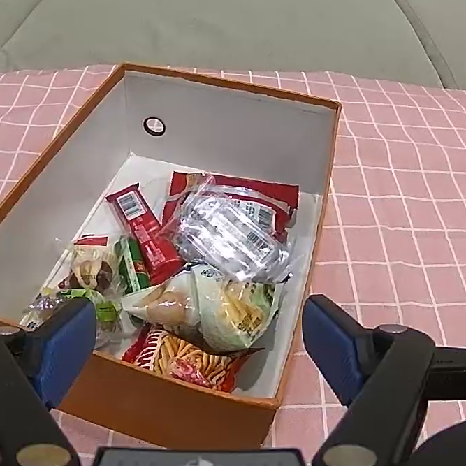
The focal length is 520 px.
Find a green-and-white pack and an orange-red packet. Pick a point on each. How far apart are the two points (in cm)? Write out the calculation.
Green-and-white pack: pixel (237, 309), depth ≈ 34.7 cm
Orange-red packet: pixel (188, 355), depth ≈ 33.6 cm
Offset in the image plane ≈ 4.4 cm
Depth offset = 34.7 - 33.6 = 1.1 cm
Straight-line distance = √(offset in the image plane² + depth offset²) = √(4.4² + 1.1²) = 4.5 cm
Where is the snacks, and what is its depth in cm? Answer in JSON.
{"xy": [198, 273], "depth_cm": 36.7}
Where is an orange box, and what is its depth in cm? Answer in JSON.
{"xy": [28, 208], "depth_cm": 38.0}
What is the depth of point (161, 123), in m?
0.531
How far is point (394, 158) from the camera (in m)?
0.579
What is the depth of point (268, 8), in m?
0.872
